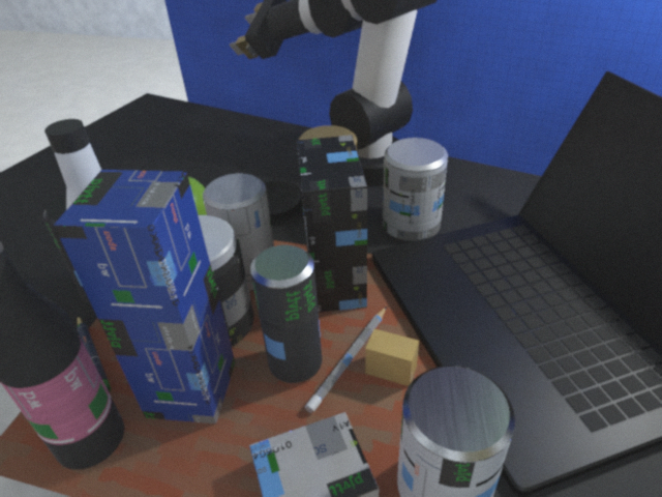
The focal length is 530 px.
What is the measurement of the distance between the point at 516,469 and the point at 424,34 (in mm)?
673

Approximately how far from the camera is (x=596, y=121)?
59.1 centimetres

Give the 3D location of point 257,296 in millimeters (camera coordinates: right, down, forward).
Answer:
(-62, 41, 447)

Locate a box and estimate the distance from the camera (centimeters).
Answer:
(152, 289), 37.3 centimeters

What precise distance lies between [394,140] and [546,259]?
30.0cm

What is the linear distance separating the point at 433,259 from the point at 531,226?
14.1 cm

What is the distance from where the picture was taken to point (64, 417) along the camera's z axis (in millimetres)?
406

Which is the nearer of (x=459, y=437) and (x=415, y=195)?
(x=459, y=437)

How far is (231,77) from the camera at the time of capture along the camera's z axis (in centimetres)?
109.5

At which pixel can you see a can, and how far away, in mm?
(453, 434), 339 mm

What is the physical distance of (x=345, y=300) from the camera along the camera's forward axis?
0.570 m

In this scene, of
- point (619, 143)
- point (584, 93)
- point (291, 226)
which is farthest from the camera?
point (584, 93)

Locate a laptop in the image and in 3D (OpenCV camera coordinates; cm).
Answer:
[559, 295], at (24.4, 5.0, 56.5)

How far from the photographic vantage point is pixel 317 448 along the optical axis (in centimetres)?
42.6

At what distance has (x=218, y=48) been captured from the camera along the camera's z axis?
106.6 centimetres

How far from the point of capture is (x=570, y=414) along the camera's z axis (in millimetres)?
455

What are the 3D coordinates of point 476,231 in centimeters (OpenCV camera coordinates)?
(18.0, -2.1, 65.6)

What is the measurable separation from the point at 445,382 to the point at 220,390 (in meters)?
0.219

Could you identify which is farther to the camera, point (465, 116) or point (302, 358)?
point (465, 116)

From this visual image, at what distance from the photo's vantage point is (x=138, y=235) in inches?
13.44
